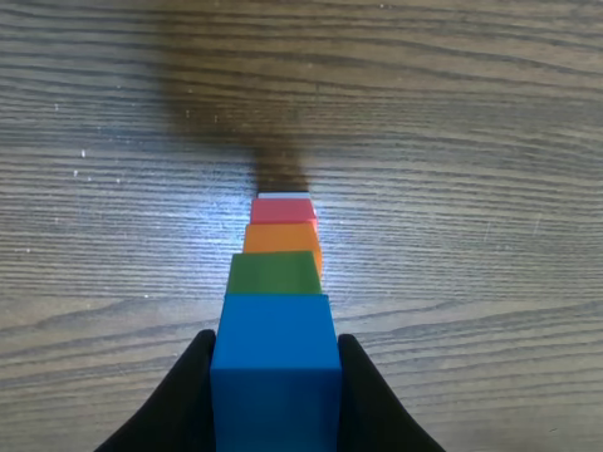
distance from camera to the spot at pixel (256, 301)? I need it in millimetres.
94 mm
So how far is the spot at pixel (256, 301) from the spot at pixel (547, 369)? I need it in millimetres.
244 mm
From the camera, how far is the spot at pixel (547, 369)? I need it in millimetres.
262 mm
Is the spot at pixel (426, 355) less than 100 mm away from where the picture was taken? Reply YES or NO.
NO
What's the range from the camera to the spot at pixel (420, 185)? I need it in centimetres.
21.1 cm
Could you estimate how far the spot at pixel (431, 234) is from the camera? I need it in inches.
8.7 in
